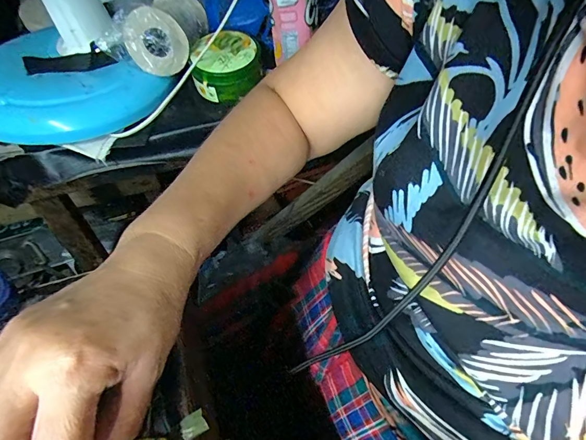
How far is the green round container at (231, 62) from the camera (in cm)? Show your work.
Edges: (227, 30), (227, 103)
Actual size ≈ 10.9 cm
Size in the image = 103 - 30 = 73 px
Focal length ≈ 360 px
Distance from the camera = focal length × actual size / size in the image = 360 × 10.9 / 73 = 53.8 cm
